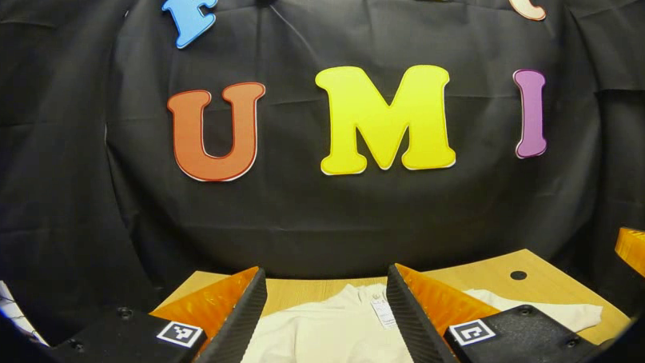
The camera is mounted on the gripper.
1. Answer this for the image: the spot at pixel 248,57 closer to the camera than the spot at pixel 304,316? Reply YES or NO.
NO.
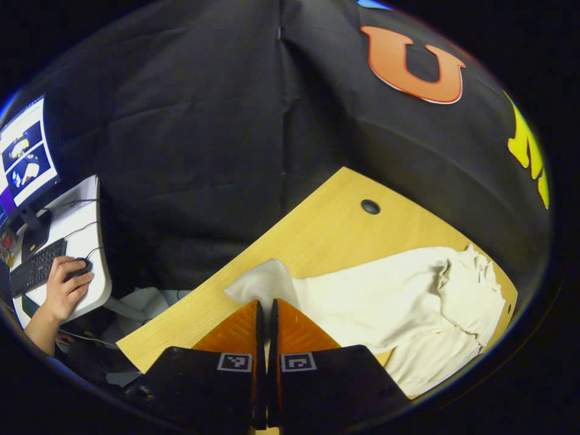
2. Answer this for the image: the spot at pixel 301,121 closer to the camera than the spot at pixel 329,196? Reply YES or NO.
NO.
